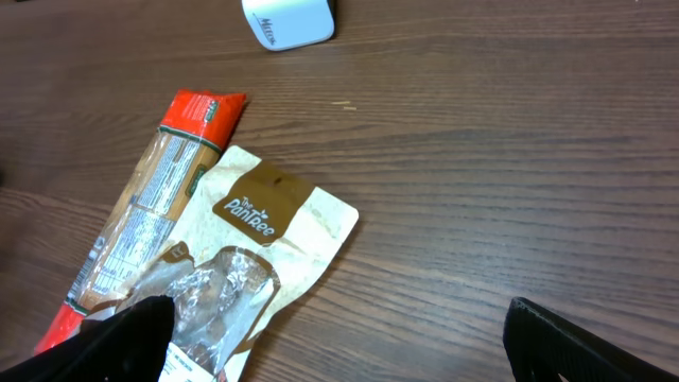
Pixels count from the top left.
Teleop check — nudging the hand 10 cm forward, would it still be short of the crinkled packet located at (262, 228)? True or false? True
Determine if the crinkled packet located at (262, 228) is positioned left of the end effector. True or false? True
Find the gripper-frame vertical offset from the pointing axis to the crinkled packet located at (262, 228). 7.3 cm down
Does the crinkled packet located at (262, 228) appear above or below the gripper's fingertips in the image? Above
